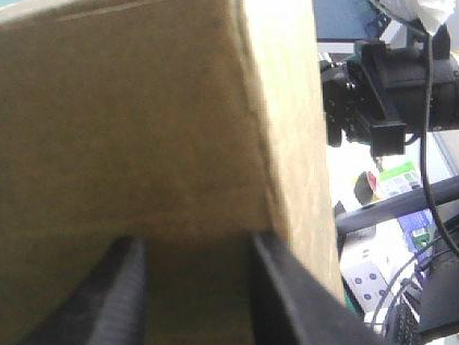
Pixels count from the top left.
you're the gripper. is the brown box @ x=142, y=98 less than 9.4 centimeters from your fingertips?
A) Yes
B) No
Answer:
A)
